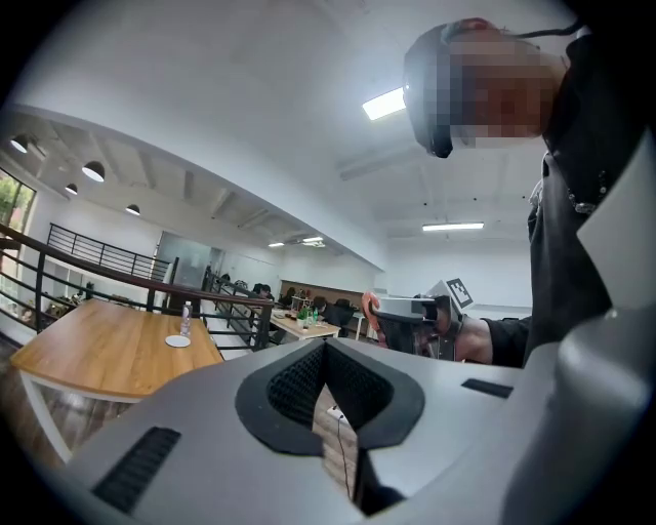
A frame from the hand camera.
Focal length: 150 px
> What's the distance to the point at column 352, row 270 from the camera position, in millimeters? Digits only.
4457
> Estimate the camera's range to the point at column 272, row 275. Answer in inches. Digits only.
237.8
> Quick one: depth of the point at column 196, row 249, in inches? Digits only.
199.5
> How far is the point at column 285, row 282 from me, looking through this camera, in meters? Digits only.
5.942
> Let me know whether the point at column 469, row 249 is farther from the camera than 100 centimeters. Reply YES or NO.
YES.
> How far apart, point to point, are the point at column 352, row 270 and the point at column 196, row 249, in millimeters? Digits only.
5965
